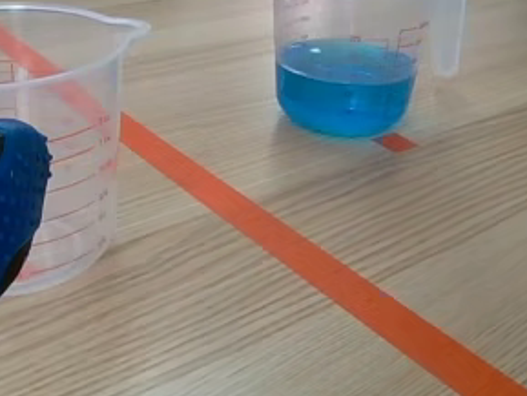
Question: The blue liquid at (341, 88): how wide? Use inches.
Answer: approximately 2.9 in

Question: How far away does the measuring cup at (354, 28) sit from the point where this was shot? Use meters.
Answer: approximately 0.358 m

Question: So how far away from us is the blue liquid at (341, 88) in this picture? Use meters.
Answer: approximately 0.377 m

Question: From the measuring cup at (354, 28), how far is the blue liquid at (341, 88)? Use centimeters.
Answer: approximately 3.4 cm

